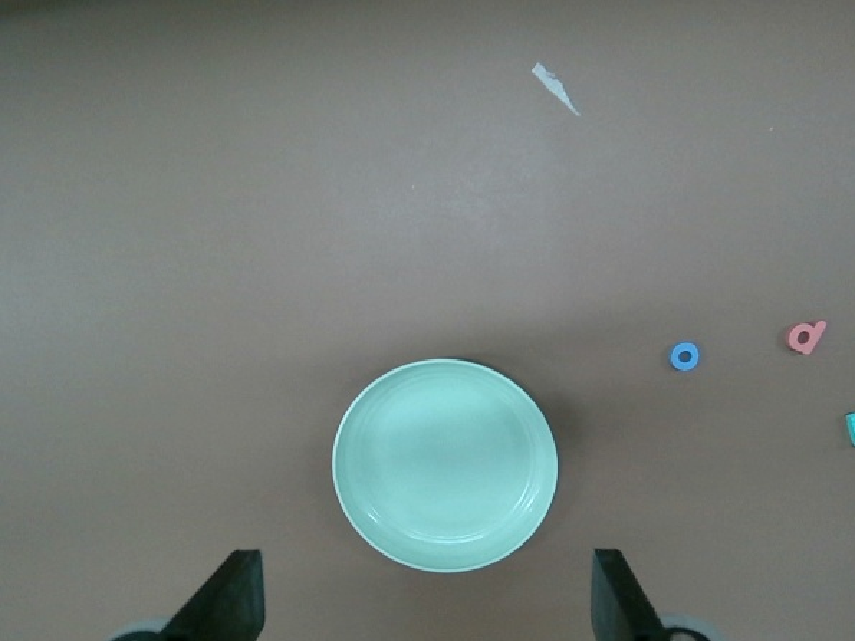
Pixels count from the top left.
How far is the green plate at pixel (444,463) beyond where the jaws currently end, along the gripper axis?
Along the gripper's pointing direction, the green plate at pixel (444,463) lies ahead of the fingertips by 34 centimetres.
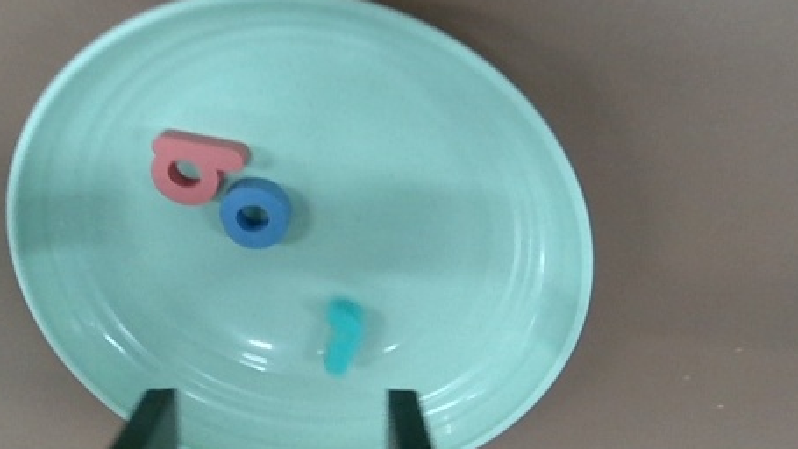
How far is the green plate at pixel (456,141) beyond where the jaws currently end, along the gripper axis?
Along the gripper's pointing direction, the green plate at pixel (456,141) lies ahead of the fingertips by 6 centimetres.
